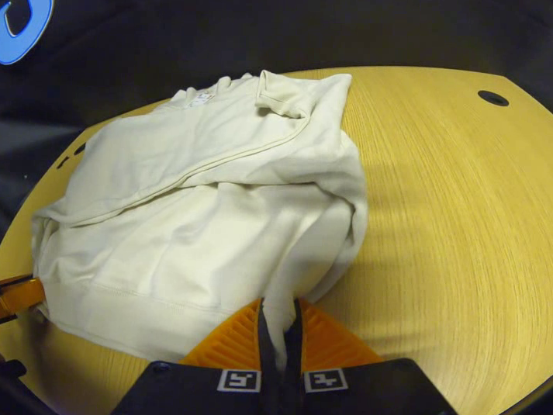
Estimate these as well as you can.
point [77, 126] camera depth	52.1 cm
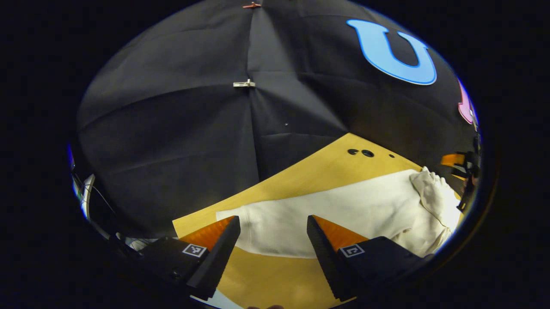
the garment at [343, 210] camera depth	23.8 cm
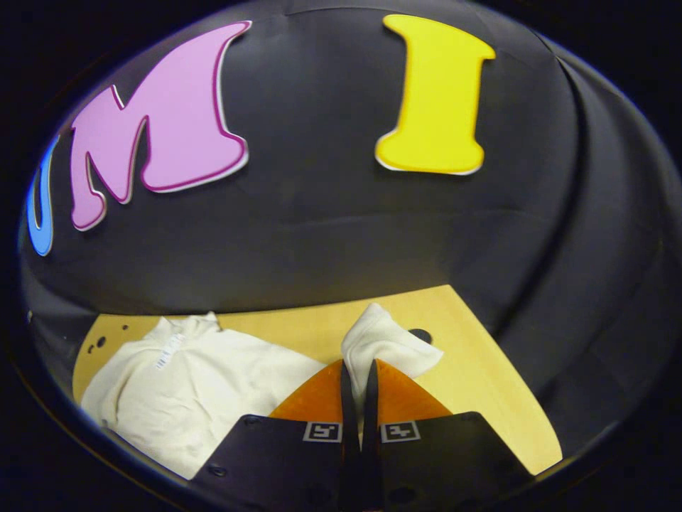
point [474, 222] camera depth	32.7 cm
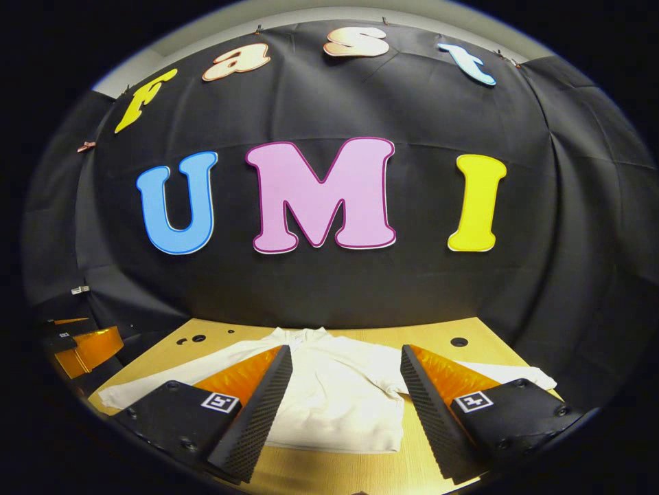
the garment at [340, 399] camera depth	34.7 cm
